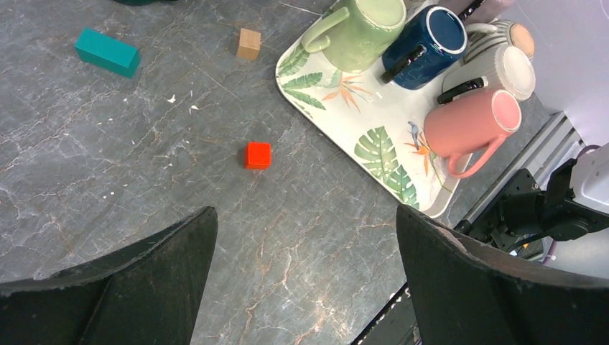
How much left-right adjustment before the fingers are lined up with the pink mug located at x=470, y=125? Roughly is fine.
0.22 metres to the right.
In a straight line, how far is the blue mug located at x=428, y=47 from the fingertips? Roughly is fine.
About 0.34 metres.
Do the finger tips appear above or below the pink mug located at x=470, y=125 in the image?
Below.
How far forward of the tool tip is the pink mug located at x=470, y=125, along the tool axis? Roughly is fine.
About 0.22 metres.
